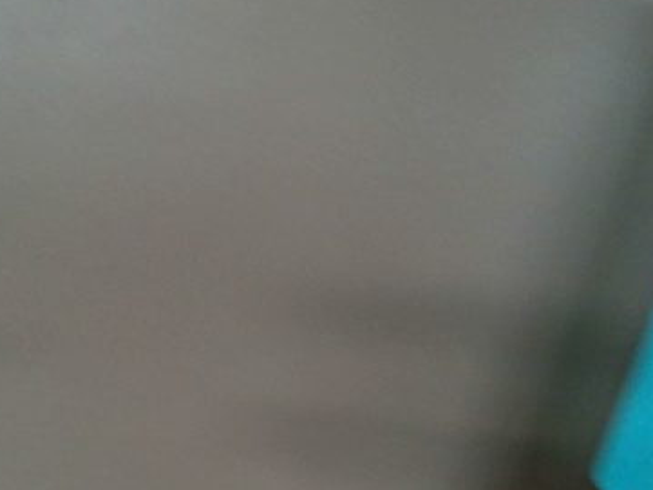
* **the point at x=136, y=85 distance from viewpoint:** 415 mm
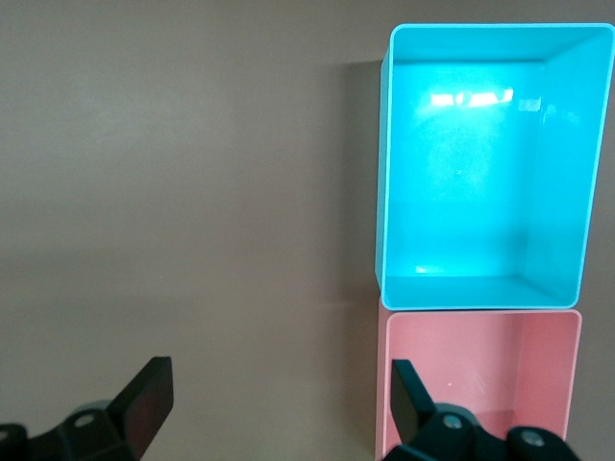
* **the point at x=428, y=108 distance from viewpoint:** 499 mm
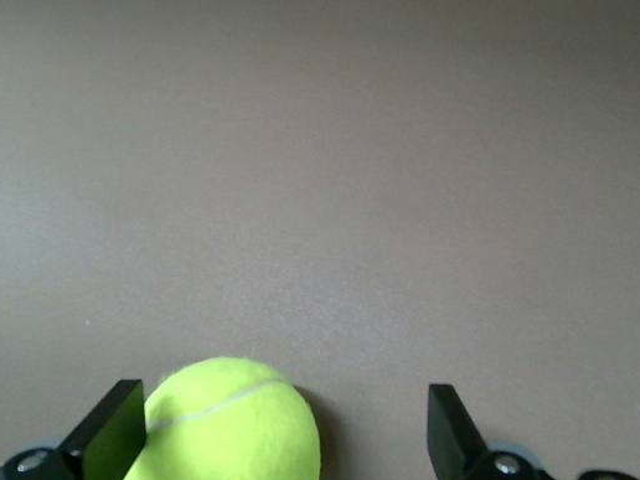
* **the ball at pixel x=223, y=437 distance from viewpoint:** 141 mm
